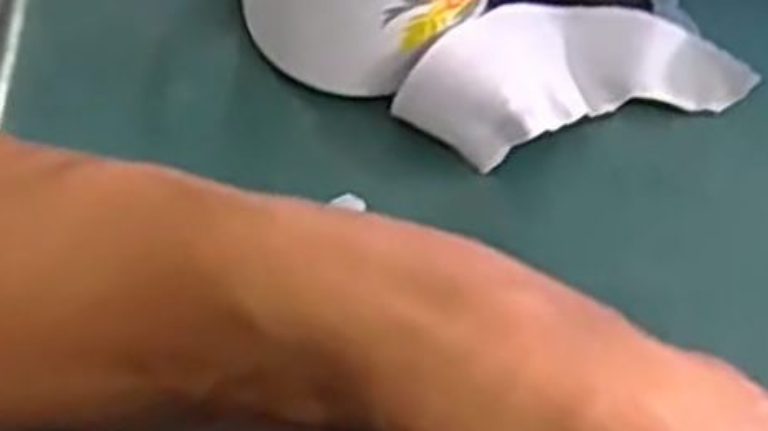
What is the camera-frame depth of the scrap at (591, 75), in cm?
39.0
